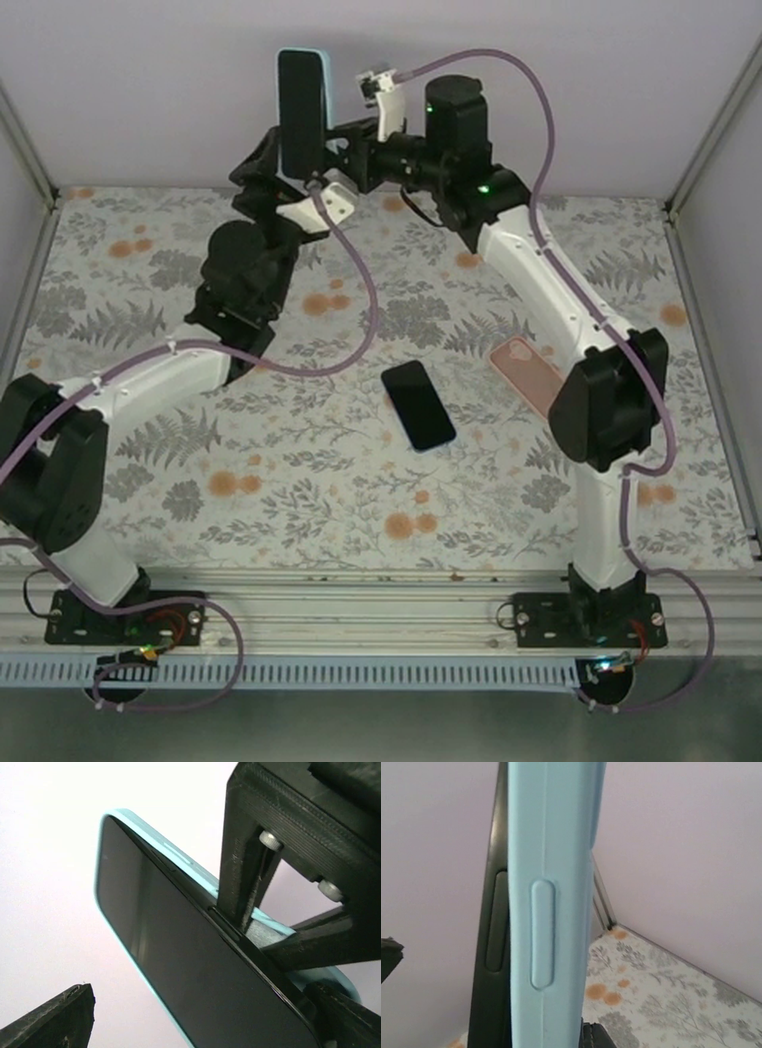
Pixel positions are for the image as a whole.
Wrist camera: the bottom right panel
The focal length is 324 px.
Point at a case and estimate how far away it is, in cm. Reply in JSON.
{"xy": [553, 897], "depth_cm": 4.6}
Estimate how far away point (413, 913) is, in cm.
57.4
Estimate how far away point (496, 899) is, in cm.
5.9
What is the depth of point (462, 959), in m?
0.651
